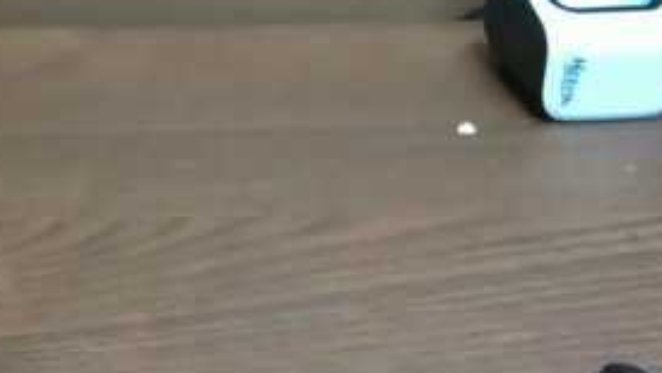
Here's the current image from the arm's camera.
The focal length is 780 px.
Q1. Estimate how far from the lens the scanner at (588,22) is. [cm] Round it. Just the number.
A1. 50

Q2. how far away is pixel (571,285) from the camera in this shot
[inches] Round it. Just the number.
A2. 16

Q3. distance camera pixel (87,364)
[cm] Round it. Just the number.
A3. 32

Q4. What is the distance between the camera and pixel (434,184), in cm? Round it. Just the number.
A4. 46

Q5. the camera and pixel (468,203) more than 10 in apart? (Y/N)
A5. Y

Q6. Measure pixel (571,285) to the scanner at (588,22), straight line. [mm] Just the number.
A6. 181

